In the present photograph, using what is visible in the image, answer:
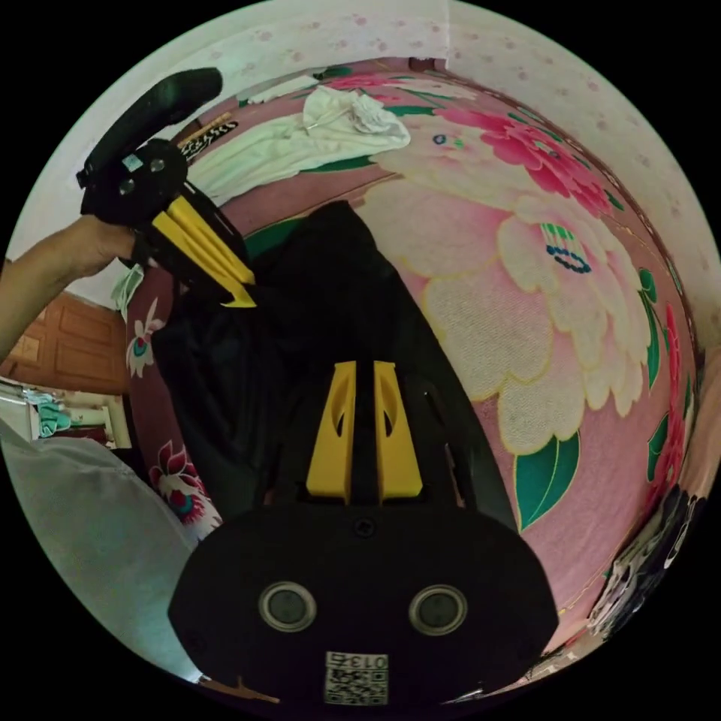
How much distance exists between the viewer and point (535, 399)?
21.7 cm

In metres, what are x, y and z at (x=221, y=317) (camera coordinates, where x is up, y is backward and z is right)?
(0.067, -0.247, -0.194)

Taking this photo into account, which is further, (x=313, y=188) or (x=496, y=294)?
(x=313, y=188)

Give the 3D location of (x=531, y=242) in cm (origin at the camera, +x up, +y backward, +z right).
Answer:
(21.6, -25.6, 29.6)

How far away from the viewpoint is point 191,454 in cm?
22.3

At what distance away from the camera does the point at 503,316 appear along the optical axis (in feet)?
0.782

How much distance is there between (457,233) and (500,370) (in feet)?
0.695

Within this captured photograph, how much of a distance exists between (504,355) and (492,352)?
0.72 inches

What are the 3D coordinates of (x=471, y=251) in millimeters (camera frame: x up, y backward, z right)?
(167, -258, 161)

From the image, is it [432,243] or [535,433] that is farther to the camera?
[432,243]

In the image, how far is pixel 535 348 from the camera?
228 millimetres

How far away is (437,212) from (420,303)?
0.178 m

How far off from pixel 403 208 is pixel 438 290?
0.161 meters

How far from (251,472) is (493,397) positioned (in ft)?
1.012

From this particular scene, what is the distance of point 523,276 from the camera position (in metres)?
0.246

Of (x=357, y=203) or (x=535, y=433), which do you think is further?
(x=357, y=203)

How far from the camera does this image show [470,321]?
0.790ft

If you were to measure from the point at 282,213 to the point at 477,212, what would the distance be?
1.104 ft

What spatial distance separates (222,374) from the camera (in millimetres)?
237

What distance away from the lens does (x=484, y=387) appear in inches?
8.90

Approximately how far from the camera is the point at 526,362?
0.742 feet
